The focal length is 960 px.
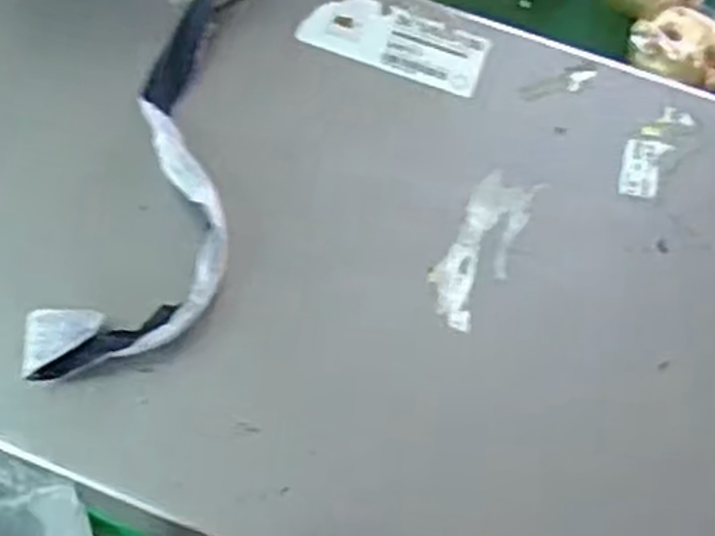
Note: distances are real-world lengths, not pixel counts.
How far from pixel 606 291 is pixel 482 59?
112 mm

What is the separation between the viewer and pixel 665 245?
38.2 centimetres

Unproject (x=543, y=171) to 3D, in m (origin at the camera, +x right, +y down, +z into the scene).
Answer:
(0.076, -0.040, 0.392)

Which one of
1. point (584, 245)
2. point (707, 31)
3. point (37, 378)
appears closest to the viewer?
point (37, 378)

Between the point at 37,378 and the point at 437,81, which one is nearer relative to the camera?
the point at 37,378

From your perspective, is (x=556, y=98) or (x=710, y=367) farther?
(x=556, y=98)

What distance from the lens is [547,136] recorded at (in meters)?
0.397

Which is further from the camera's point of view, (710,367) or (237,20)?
(237,20)

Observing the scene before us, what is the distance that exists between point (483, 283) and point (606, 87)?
4.11 inches

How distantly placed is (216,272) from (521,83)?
0.153m

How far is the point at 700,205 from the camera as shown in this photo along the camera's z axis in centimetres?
38.7

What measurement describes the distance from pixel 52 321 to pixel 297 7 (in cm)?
17.0

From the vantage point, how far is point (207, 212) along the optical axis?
0.361 metres

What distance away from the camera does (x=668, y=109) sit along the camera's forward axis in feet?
1.324

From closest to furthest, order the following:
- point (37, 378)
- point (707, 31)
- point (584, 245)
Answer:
point (37, 378) < point (584, 245) < point (707, 31)

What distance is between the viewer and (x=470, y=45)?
40.9 centimetres

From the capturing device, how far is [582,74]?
0.406 metres

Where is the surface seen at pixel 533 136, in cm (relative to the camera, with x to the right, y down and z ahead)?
(7.3, -5.5, 39.7)

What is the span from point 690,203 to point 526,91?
80 mm

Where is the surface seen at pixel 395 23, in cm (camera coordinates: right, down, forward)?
(1.6, -10.7, 41.0)

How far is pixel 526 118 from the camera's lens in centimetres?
39.9

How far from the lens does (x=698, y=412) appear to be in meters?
0.361

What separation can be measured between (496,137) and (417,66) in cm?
4.6
